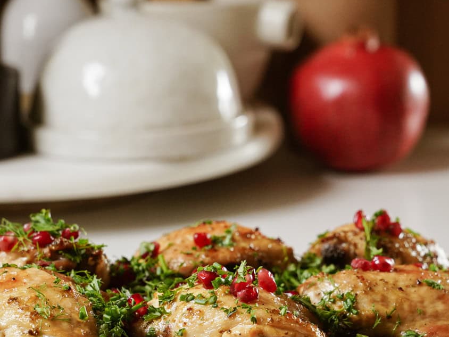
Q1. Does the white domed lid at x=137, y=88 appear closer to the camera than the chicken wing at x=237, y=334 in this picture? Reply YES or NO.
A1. NO.

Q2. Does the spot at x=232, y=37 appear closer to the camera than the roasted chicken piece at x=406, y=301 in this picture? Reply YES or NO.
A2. NO.

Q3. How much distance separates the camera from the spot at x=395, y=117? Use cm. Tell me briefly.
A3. The spot at x=395, y=117 appears at a camera distance of 114.6 cm.

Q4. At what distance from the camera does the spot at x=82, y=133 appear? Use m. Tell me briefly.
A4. From the viewpoint of this photo, the spot at x=82, y=133 is 1.004 m away.

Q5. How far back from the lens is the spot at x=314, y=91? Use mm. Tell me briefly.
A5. The depth of the spot at x=314, y=91 is 1153 mm.

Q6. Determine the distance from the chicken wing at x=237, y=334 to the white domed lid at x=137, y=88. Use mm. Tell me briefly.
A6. The chicken wing at x=237, y=334 and the white domed lid at x=137, y=88 are 480 mm apart.

